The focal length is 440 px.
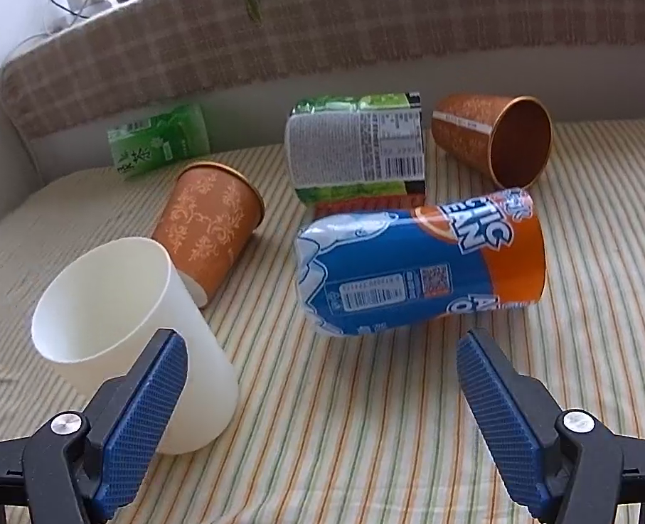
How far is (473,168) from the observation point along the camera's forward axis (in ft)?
1.053

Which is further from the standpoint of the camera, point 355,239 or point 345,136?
point 345,136

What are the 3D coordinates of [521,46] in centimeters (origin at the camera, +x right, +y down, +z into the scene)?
(20.5, -21.5, 37.3)

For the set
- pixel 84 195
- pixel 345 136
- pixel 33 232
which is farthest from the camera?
pixel 84 195

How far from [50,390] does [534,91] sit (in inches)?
20.42

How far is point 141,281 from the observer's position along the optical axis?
8.00 inches

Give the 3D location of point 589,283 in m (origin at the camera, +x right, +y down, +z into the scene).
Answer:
(0.161, 0.016, 0.229)

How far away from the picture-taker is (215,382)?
200 millimetres

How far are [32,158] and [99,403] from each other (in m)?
0.689

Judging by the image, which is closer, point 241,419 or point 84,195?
point 241,419

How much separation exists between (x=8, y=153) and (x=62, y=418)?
0.681 metres

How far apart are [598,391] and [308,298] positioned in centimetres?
15.5

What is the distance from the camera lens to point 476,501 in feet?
0.530

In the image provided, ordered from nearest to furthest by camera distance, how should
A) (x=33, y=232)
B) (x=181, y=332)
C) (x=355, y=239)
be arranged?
(x=181, y=332) → (x=355, y=239) → (x=33, y=232)

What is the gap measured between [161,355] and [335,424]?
0.131 m

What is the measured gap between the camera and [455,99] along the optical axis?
326mm

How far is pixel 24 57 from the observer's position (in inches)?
18.39

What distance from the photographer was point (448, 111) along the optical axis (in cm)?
32.5

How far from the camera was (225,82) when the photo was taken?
46.1 cm

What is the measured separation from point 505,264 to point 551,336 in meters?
0.056

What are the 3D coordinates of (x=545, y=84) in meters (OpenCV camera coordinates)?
(0.238, -0.183, 0.393)

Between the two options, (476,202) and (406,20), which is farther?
(406,20)

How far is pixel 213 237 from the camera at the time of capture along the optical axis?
0.274m
